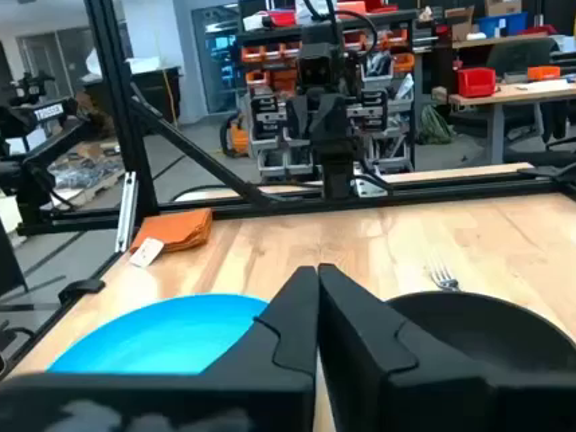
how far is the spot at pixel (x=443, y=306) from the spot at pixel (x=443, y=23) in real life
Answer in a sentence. The Euclidean distance from the spot at pixel (x=443, y=23) to the spot at pixel (x=443, y=306) measures 2.59m.
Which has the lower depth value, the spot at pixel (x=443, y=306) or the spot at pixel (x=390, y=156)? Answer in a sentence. Of the spot at pixel (x=390, y=156) and the spot at pixel (x=443, y=306), the one nearer the lens is the spot at pixel (x=443, y=306).
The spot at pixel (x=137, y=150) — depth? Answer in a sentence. The spot at pixel (x=137, y=150) sits 0.75m from the camera.
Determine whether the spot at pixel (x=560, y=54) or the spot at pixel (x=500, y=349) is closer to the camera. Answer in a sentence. Weighing the spot at pixel (x=560, y=54) against the spot at pixel (x=500, y=349) for camera distance, the nearer is the spot at pixel (x=500, y=349).
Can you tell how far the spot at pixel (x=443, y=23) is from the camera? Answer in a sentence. Measured from the camera, the spot at pixel (x=443, y=23) is 2.53m away.
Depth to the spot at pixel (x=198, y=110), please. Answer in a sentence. The spot at pixel (x=198, y=110) appears at a camera distance of 5.16m.
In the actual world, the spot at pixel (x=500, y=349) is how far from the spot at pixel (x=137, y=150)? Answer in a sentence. The spot at pixel (x=500, y=349) and the spot at pixel (x=137, y=150) sit about 0.63m from each other.
